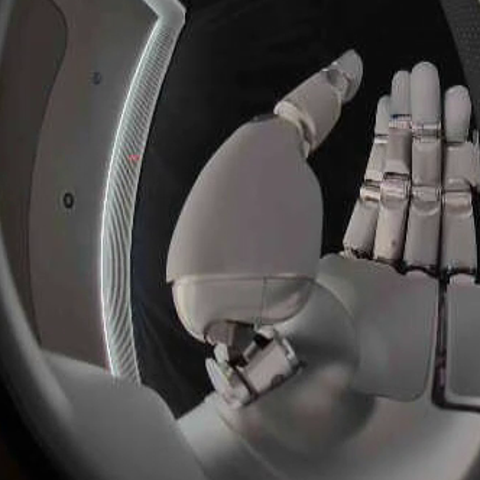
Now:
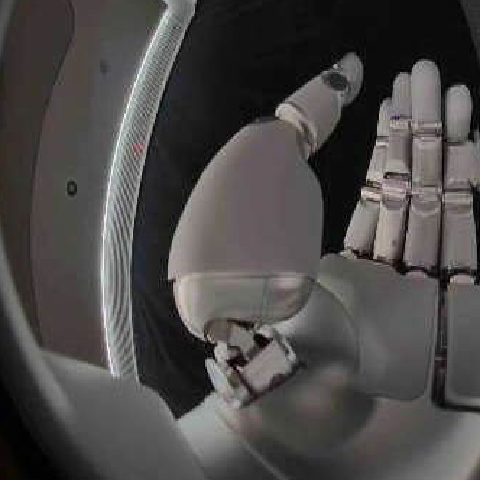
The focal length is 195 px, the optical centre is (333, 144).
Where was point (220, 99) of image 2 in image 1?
[214, 101]
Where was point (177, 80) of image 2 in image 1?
[170, 88]
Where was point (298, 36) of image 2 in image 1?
[288, 37]
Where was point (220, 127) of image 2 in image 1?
[215, 129]
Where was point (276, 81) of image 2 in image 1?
[268, 80]
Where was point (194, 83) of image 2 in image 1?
[187, 89]
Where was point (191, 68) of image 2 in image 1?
[184, 75]
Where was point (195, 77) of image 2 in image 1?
[189, 83]
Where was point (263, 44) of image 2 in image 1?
[254, 46]
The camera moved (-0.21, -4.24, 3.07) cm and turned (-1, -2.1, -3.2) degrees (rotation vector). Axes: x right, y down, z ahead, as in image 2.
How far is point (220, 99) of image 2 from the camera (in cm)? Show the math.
Match in image 1: (214, 101)
Lens distortion: too large to triangulate
Depth ≈ 89.0 cm
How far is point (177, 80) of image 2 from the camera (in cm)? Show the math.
Match in image 1: (170, 88)
Lens distortion: too large to triangulate
Depth ≈ 110.4 cm
